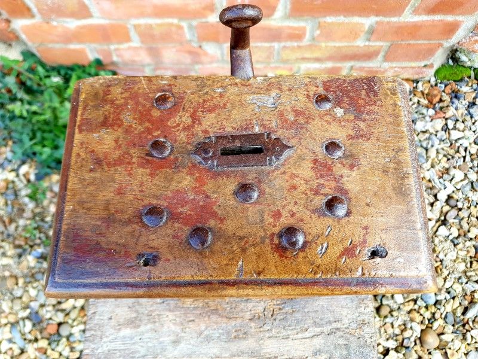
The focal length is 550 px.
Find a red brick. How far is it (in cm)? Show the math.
Position in the image: (76, 33)
Edge pixels: (23, 33), (128, 34)
Size in pixels = sqrt((128 - 23)**2 + (34 - 33)**2) = 105 px
True size ~ 21.0 cm
Distance = focal length * true size / size in pixels = 550 * 21.0 / 105 = 110.0 cm
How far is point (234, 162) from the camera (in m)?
0.791
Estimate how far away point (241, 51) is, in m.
0.851
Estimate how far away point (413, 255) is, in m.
0.743
